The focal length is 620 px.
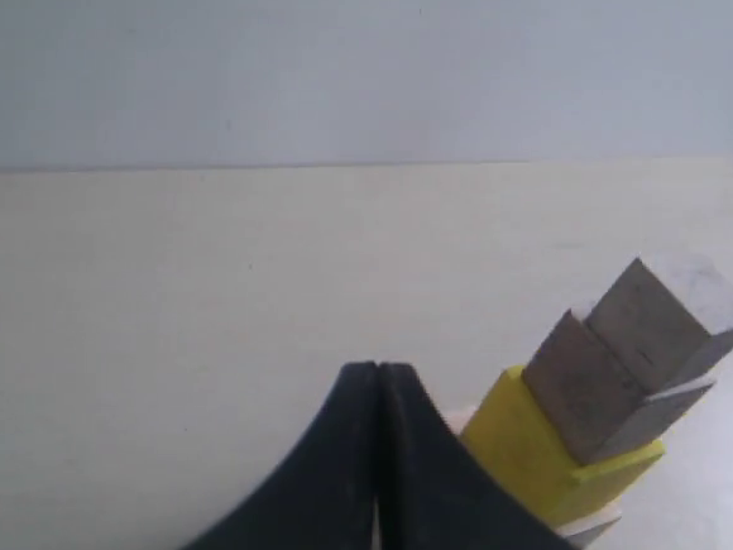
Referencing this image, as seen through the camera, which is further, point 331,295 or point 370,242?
point 370,242

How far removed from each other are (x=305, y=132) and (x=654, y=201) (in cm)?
47.5

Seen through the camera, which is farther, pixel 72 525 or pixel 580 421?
pixel 72 525

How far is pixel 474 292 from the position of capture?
1.878 feet

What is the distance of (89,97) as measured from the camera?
0.491m

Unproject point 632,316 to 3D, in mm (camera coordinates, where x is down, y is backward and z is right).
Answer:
(16, -244, 104)

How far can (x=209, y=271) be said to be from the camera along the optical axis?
50.1cm

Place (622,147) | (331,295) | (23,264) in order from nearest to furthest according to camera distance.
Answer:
1. (23,264)
2. (331,295)
3. (622,147)

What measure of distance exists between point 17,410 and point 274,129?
1.040ft

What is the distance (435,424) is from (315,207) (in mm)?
511

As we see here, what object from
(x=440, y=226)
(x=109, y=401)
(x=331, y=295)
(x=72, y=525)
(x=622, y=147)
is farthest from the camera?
(x=622, y=147)

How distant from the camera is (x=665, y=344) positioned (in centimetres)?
23.3

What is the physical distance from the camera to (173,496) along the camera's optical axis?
0.373 metres

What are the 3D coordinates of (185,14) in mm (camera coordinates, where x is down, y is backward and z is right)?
(-197, -467, -137)

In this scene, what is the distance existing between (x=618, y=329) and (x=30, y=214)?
440 millimetres

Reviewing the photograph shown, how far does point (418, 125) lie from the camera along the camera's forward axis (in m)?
0.646

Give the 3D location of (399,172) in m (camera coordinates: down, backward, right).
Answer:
(-0.113, -0.679, 0.037)

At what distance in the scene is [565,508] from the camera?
0.993 ft

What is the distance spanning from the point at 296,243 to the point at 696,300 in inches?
14.75

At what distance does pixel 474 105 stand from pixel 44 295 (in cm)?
44.4

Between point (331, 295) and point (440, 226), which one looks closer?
point (331, 295)

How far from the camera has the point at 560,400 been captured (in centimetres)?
28.4

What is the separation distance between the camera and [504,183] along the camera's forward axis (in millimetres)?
724
